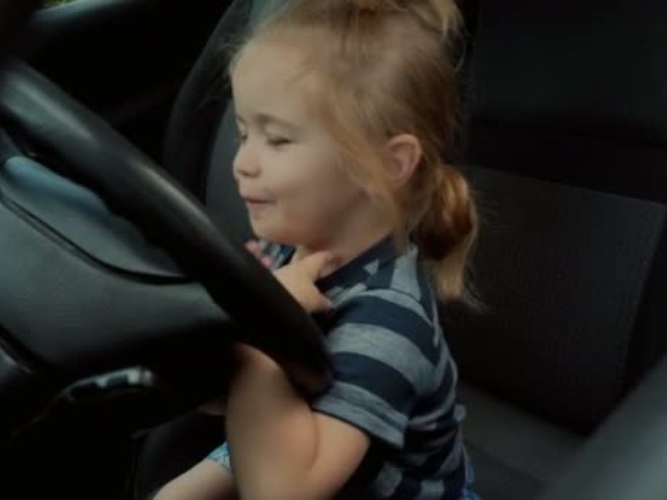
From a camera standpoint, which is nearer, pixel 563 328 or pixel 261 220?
pixel 261 220

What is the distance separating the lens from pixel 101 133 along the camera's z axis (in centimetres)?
70

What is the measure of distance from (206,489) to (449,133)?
0.42m

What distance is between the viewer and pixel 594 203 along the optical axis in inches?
47.1

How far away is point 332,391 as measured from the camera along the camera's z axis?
2.85 ft

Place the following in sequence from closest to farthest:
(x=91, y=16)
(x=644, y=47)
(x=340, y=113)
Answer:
(x=340, y=113)
(x=644, y=47)
(x=91, y=16)

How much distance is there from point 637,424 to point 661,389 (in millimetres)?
46

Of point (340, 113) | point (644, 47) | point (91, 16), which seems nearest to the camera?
point (340, 113)

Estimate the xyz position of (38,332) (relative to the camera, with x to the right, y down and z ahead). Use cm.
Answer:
(-20, 6, 79)

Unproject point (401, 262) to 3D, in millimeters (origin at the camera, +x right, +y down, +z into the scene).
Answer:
(60, 11, 1012)

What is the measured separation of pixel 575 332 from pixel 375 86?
382mm

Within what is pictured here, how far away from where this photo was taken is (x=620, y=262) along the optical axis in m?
1.17

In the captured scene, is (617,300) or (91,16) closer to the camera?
(617,300)

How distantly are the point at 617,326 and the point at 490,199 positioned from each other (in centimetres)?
21

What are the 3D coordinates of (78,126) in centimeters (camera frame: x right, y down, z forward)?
(-16, -8, 70)

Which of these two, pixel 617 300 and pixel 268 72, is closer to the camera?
pixel 268 72

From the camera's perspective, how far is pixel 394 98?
1.00m

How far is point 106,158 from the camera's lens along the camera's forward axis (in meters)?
0.69

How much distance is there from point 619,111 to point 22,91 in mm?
668

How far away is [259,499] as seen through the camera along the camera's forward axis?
86cm

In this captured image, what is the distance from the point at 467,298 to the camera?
1286mm

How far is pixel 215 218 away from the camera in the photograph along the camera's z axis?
2.27ft

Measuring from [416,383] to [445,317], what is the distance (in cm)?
40
